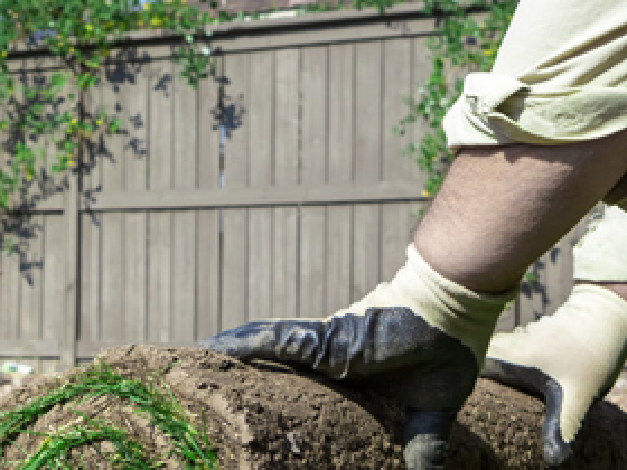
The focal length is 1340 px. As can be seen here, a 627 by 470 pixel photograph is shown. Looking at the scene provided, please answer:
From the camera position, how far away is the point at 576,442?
2262 millimetres

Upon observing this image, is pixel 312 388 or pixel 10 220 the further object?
pixel 10 220

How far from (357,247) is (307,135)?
32.8 inches

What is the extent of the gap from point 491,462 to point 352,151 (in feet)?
23.3

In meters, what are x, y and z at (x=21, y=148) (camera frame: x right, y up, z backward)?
(-2.14, 0.64, -9.71)

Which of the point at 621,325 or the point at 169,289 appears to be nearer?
the point at 621,325

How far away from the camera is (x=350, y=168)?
9.15 meters

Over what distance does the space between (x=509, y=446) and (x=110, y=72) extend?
7.79 meters

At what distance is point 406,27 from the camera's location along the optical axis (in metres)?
9.02

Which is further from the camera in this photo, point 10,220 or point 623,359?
point 10,220

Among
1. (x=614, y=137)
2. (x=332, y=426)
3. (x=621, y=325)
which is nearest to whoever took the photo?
(x=614, y=137)

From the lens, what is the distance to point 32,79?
32.0ft

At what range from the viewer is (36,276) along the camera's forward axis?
9.79 metres

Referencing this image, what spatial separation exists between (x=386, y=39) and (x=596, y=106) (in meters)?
7.70

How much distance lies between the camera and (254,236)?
931cm

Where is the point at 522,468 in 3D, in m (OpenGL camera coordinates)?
(0.32, -0.36, -2.19)

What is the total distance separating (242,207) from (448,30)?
181cm

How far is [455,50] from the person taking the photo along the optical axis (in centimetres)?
881

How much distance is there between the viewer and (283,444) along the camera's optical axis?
1.74 m

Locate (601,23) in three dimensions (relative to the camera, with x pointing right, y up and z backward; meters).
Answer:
(0.29, 0.22, -1.44)

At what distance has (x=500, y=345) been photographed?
90.1 inches

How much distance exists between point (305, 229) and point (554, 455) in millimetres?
7060

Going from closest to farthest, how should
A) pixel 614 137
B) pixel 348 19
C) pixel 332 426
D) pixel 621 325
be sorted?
pixel 614 137
pixel 332 426
pixel 621 325
pixel 348 19
